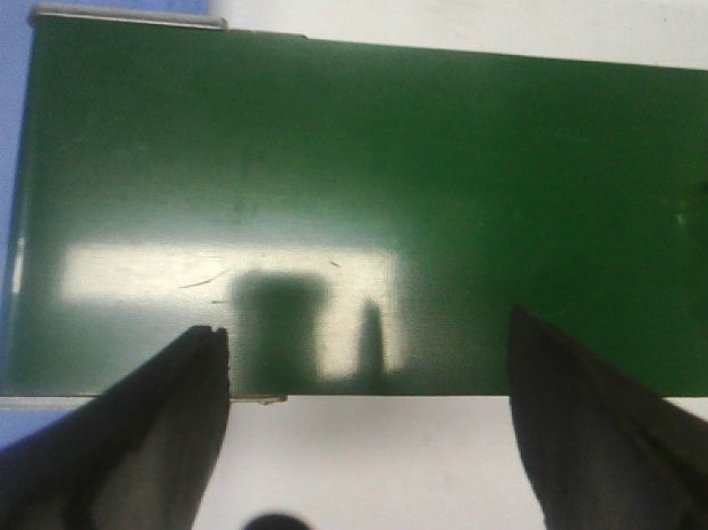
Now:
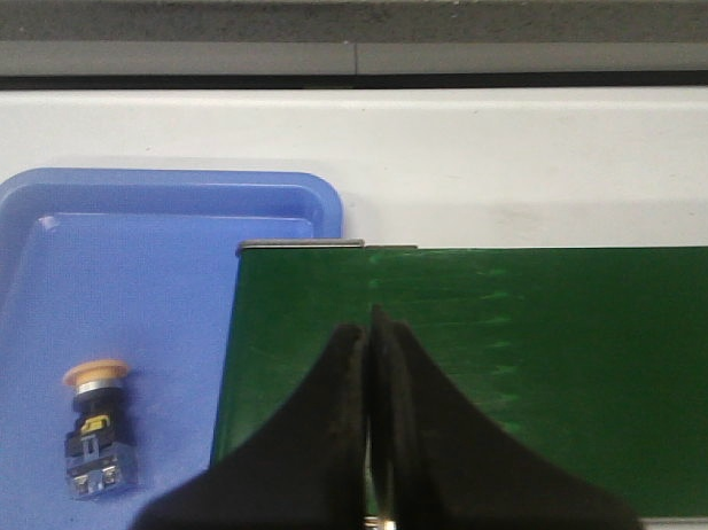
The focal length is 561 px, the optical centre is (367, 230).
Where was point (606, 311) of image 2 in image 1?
[539, 144]
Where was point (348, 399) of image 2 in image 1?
on the gripper
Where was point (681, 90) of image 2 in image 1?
out of view
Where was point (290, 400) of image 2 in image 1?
on the gripper
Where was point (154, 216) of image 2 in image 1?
out of view
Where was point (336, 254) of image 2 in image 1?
[183, 35]
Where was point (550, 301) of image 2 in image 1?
[471, 126]
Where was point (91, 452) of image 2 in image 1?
out of view
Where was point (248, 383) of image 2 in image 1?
[50, 213]
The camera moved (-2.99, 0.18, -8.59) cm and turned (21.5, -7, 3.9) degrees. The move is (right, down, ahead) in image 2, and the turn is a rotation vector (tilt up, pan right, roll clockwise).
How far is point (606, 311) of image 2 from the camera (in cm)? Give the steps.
In image 1: (539, 144)
Lens distortion: small
Without the rotation = (539, 144) rotated by (-21.5, 7, -3.9) degrees = (621, 344)
Parallax in y = 344 − 311 = 33 px
Pixels from centre = 344 − 230 = 114 px
Depth = (focal length × move down − pixels from centre × move ahead) / parallax = (561 × 0.18 − 114 × (-8.59)) / 33 = (100.98 − (-979.26)) / 33 = 1080.24 / 33 = 32.7 cm
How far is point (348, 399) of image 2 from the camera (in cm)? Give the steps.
In image 1: it moves with the camera, so can't triangulate
Depth by eye ≈ 8.5 cm
